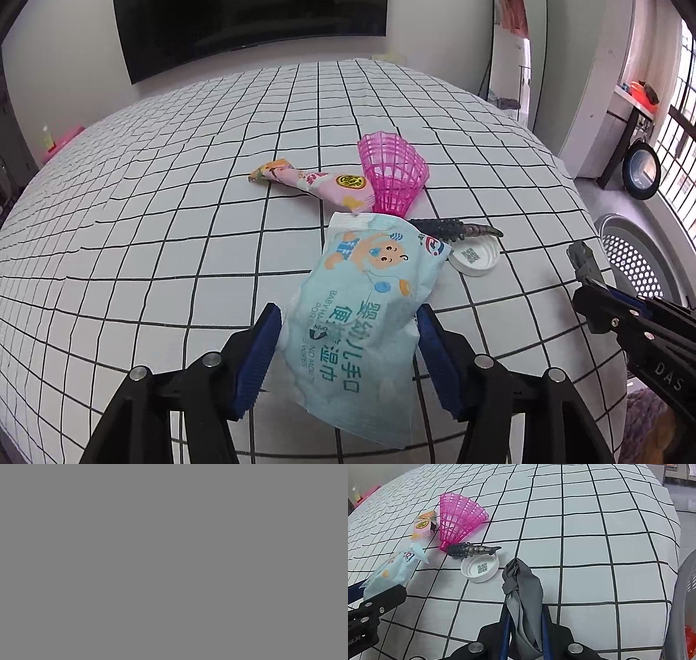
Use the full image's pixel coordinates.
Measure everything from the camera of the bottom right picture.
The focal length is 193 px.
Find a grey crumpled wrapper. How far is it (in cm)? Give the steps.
Pixel: (523, 601)
Endpoints: (510, 613), (542, 607)
Size in the image = sqrt((542 - 510)^2 + (613 - 607)^2) = 33 px
True size: about 2.0 cm
Distance = focal length * true size / size in the image = 193 * 2.0 / 33 = 11.7 cm
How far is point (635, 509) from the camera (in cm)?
19.4
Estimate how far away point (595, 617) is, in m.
0.14
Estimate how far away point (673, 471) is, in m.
1.06
